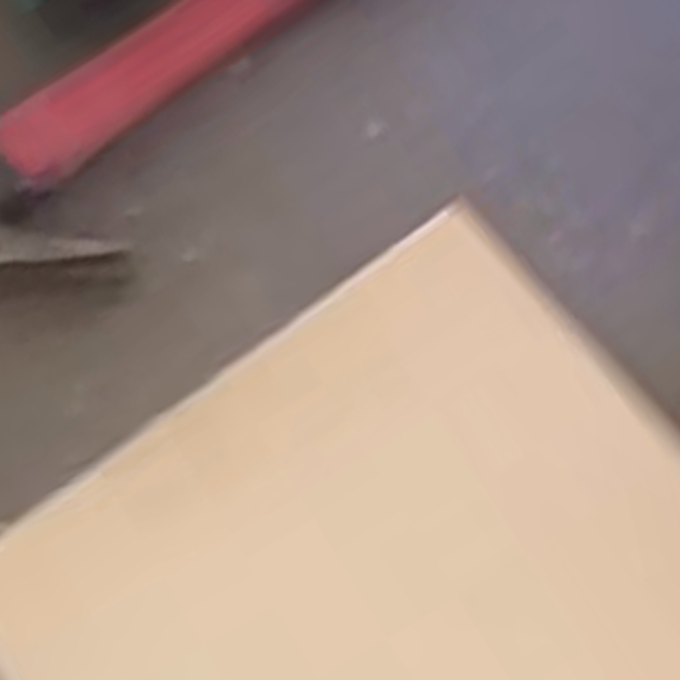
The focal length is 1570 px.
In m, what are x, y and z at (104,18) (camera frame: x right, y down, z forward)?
(-0.094, -0.128, 0.627)

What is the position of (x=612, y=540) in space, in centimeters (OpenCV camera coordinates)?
(9.5, 7.0, 55.3)

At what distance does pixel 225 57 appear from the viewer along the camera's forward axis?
24.65 inches

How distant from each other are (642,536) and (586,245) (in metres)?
0.11

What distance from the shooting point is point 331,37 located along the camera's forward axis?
642 mm

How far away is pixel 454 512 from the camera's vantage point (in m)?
0.55

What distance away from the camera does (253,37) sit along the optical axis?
2.067ft

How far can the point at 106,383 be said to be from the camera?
0.58 m

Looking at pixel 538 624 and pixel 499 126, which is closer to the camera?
pixel 538 624

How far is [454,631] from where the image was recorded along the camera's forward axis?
543 mm

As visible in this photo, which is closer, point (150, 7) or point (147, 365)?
point (147, 365)

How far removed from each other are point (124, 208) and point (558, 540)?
20.3cm

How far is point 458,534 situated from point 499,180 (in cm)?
14.2

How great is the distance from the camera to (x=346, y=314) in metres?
0.56

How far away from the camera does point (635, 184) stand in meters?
0.61

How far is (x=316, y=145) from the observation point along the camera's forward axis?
61.7 cm

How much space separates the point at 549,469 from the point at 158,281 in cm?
16.0

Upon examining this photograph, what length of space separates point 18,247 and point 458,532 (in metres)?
0.19

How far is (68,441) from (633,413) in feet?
0.67

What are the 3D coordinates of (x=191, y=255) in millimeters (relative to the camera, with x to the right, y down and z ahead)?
(-56, -32, 592)

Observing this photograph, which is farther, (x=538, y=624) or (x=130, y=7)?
(x=130, y=7)
